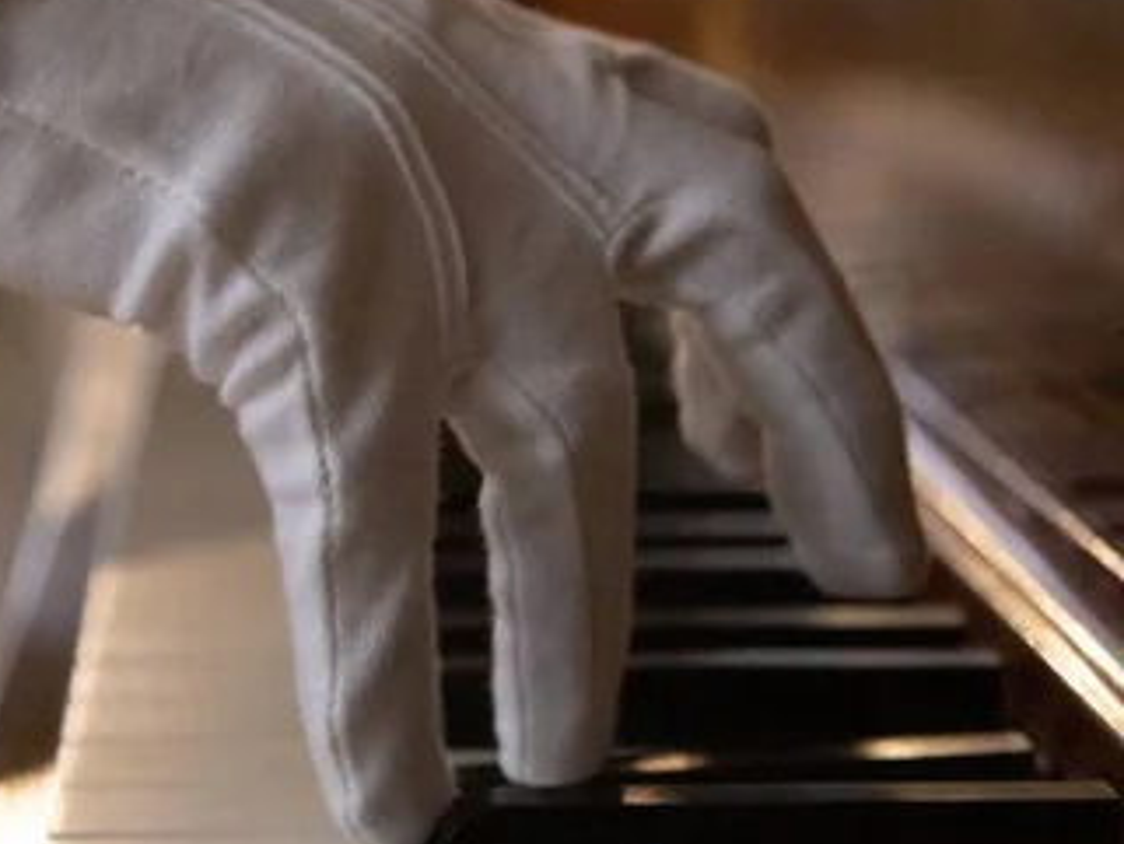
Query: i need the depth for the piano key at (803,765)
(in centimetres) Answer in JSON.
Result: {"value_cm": 58.3}
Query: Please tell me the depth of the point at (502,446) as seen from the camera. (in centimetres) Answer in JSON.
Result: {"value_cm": 55.2}
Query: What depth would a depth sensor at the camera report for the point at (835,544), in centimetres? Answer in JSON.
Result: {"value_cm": 61.5}
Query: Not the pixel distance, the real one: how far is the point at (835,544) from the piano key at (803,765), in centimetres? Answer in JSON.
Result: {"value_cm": 4.5}
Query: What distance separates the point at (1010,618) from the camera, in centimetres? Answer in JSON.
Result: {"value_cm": 61.6}
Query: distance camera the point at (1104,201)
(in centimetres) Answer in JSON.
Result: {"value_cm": 62.3}
